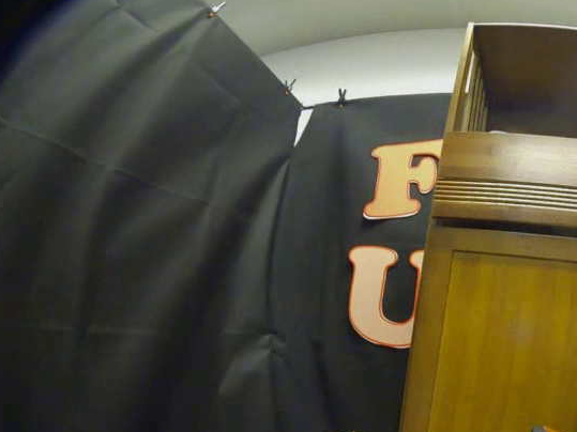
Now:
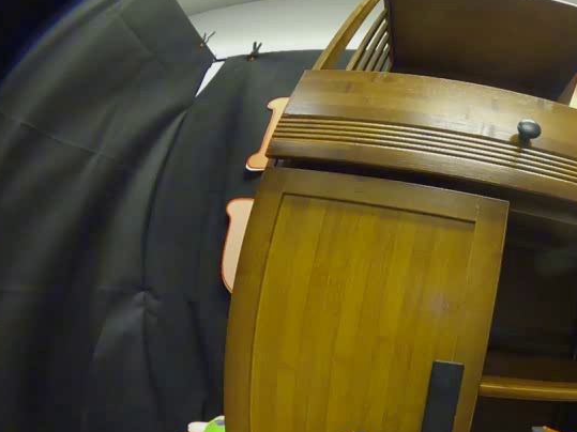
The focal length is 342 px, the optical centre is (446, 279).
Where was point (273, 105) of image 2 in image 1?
[378, 153]
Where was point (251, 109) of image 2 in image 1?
[355, 157]
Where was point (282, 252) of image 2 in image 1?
[459, 301]
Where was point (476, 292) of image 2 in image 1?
out of view
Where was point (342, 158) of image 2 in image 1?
[502, 217]
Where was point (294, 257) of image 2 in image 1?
[471, 304]
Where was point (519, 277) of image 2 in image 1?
out of view
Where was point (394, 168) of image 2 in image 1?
[548, 225]
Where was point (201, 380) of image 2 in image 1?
[323, 412]
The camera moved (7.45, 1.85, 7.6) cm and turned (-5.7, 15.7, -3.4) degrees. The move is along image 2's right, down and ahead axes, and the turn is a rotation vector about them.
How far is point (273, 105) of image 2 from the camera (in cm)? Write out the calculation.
In image 1: (378, 153)
Lens distortion: too large to triangulate
Depth by eye ≈ 87.5 cm
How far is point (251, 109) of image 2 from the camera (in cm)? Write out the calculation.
In image 1: (355, 157)
Lens distortion: too large to triangulate
Depth by eye ≈ 86.9 cm
